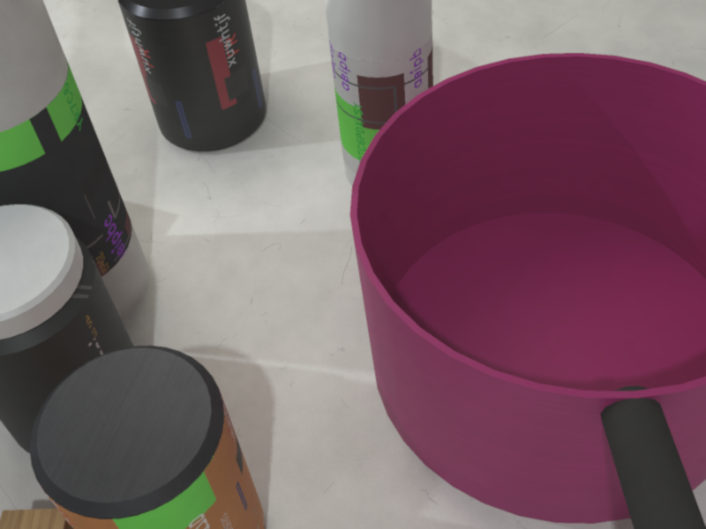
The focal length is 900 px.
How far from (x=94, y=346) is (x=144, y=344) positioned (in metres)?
0.091

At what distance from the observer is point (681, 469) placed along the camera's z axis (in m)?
0.302

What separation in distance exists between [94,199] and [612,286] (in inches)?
10.95

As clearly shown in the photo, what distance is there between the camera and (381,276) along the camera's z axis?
0.475 metres

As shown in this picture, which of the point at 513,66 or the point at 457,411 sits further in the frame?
the point at 513,66

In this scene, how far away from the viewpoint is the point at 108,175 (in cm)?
46.4

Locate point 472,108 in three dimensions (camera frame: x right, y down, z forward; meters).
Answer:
(0.061, -0.080, 0.462)

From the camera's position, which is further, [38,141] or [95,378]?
[38,141]

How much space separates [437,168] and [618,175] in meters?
0.102

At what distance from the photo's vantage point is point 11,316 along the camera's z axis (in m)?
0.365

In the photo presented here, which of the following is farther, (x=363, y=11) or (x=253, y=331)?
(x=253, y=331)

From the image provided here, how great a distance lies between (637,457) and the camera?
0.999 ft

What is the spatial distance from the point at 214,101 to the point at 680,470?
366 mm

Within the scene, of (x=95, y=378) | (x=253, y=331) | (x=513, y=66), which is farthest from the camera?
(x=253, y=331)

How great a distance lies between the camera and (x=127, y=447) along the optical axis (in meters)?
0.331

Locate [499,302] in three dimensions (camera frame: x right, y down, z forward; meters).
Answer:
(0.080, 0.021, 0.491)

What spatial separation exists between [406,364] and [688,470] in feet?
0.434

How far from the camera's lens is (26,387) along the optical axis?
0.395 m

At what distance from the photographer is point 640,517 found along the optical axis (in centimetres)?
29.1

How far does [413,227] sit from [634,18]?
280mm

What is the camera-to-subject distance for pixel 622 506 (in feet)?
1.313

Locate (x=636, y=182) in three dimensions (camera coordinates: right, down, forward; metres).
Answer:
(0.155, -0.045, 0.491)

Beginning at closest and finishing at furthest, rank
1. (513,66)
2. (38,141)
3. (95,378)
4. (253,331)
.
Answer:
(95,378)
(38,141)
(513,66)
(253,331)
